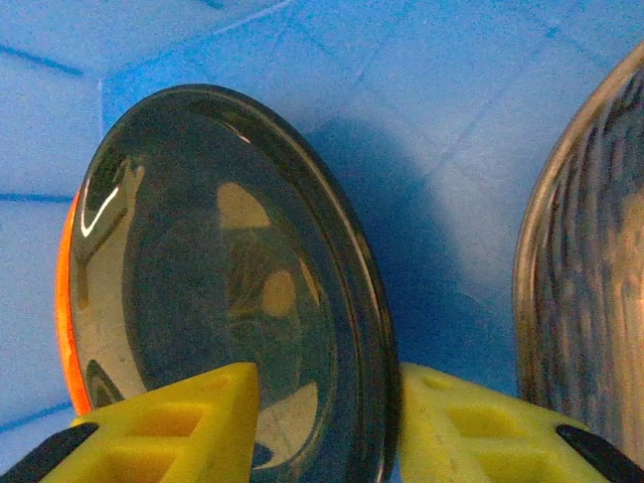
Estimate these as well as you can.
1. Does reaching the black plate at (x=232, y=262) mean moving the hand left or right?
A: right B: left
B
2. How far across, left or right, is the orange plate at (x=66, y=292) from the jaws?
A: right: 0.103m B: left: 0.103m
B
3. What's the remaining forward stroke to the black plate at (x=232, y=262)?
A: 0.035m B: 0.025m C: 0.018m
A
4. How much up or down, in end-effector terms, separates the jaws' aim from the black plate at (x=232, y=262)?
up: 0.013m
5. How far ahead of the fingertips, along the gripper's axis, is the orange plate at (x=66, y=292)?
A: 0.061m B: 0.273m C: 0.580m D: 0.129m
A
